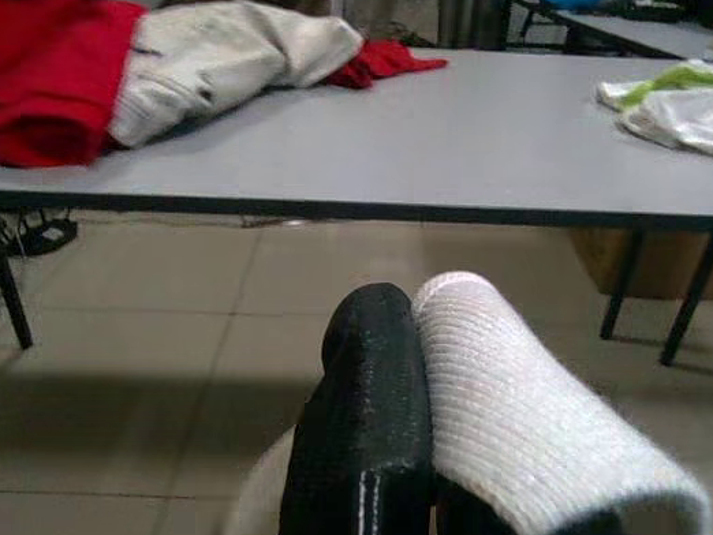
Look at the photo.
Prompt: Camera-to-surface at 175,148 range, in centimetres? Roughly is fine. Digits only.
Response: 51

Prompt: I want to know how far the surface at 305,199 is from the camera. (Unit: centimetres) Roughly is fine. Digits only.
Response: 42

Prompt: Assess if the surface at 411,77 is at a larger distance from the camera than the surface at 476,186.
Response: Yes

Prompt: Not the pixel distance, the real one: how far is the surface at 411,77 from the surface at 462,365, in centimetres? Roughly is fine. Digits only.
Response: 78

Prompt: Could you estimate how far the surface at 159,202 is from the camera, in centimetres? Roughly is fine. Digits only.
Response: 42

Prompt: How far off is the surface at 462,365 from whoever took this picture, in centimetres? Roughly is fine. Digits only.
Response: 7

